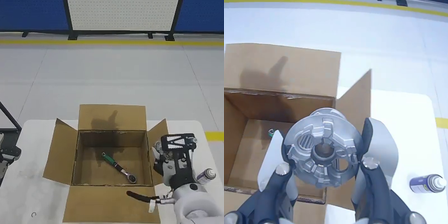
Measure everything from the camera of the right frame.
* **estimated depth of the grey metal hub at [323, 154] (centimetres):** 11.1
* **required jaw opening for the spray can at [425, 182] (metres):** 0.044
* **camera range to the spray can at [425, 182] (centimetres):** 38.5
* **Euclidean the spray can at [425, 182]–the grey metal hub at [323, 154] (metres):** 0.388
